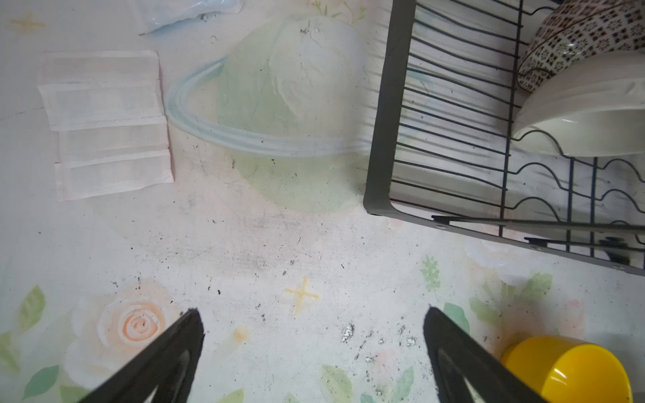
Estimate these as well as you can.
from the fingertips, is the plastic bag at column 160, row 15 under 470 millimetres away Yes
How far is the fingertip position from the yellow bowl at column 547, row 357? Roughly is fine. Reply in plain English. The yellow bowl at column 547, row 357 sits 26 centimetres from the gripper's fingertips.
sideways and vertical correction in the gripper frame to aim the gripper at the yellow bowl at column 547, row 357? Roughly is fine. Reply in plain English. Aligning the claw with the yellow bowl at column 547, row 357 in the gripper's own frame takes 21 centimetres to the right and 13 centimetres down.
